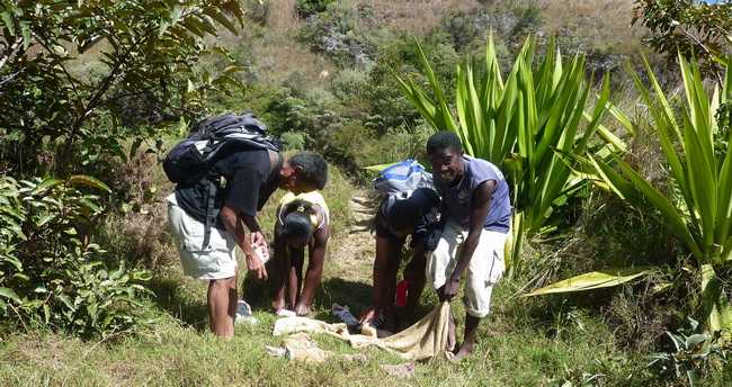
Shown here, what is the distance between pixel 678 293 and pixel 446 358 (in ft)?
5.33

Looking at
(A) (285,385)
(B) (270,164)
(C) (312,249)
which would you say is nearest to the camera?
(A) (285,385)

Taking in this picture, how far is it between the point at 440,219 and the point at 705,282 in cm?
169

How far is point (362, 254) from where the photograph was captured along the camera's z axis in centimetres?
631

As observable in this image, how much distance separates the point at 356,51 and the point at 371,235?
10.6 m

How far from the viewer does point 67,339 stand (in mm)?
3578

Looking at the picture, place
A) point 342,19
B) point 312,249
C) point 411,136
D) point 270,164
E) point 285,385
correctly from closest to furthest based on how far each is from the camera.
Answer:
point 285,385
point 270,164
point 312,249
point 411,136
point 342,19

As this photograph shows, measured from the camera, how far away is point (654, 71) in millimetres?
13102

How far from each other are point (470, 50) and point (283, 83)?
16.6 ft

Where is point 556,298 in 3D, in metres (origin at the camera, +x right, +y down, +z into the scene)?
(1.36, 0.75, 4.59)

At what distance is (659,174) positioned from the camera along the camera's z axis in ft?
16.0

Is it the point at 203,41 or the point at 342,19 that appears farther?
the point at 342,19

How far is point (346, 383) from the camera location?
344 cm

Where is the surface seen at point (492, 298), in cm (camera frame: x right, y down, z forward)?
(95, 79, 481)

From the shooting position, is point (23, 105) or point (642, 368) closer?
point (642, 368)

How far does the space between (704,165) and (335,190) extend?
4.42 meters

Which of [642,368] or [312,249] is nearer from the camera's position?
[642,368]

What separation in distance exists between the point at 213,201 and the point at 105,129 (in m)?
1.29

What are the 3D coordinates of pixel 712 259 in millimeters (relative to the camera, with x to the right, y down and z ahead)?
(2229, 424, 4148)

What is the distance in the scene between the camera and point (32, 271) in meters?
3.66

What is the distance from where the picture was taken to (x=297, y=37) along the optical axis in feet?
59.6

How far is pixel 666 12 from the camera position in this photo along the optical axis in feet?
20.5

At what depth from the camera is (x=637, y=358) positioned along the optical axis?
3.94m
